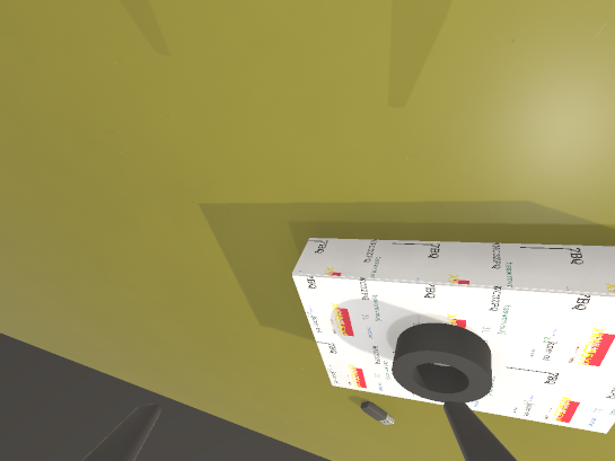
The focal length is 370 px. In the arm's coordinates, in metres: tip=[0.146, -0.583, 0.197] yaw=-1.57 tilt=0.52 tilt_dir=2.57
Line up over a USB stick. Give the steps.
USB stick: pixel (376, 413)
Spot straight below the gripper: (378, 188)
Gap right in the image ≈ 0.024 m
Gap up in the image ≈ -0.255 m
Image right, in the arm's axes = (cos(yaw), sin(yaw)) = (cos(-1.57), sin(-1.57)) = (0.001, -1.000)
Image up, in the arm's axes = (-sin(yaw), cos(yaw)) = (1.000, 0.001)
Move = gap right × image right + gap up × image up = 0.024 × (0.001, -1.000) + (-0.255) × (1.000, 0.001) = (-0.255, -0.024) m
Target = tip + move = (0.146, -0.583) + (-0.255, -0.024) = (-0.109, -0.607) m
Distance to move = √((-0.255)² + (-0.024)²) = 0.256 m
Lined up to begin with (within 0.02 m)? 0.256 ≥ 0.02, so no
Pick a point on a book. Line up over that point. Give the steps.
Book: pixel (512, 297)
Spot straight below the gripper: (378, 188)
Gap right in the image ≈ 0.075 m
Gap up in the image ≈ -0.027 m
Image right, in the arm's axes = (cos(yaw), sin(yaw)) = (cos(-1.57), sin(-1.57)) = (0.001, -1.000)
Image up, in the arm's axes = (-sin(yaw), cos(yaw)) = (1.000, 0.001)
Move = gap right × image right + gap up × image up = 0.075 × (0.001, -1.000) + (-0.027) × (1.000, 0.001) = (-0.027, -0.075) m
Target = tip + move = (0.146, -0.583) + (-0.027, -0.075) = (0.119, -0.658) m
Distance to move = √((-0.027)² + (-0.075)²) = 0.080 m
Lined up to begin with (within 0.02 m)? 0.080 ≥ 0.02, so no
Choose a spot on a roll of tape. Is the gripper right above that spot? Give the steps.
Roll of tape: pixel (447, 351)
Spot straight below the gripper: (378, 188)
Gap right in the image ≈ 0.052 m
Gap up in the image ≈ -0.058 m
Image right, in the arm's axes = (cos(yaw), sin(yaw)) = (cos(-1.57), sin(-1.57)) = (0.001, -1.000)
Image up, in the arm's axes = (-sin(yaw), cos(yaw)) = (1.000, 0.001)
Move = gap right × image right + gap up × image up = 0.052 × (0.001, -1.000) + (-0.058) × (1.000, 0.001) = (-0.058, -0.052) m
Target = tip + move = (0.146, -0.583) + (-0.058, -0.052) = (0.088, -0.635) m
Distance to move = √((-0.058)² + (-0.052)²) = 0.078 m
Lined up (within 0.02 m)? 0.078 ≥ 0.02, so no
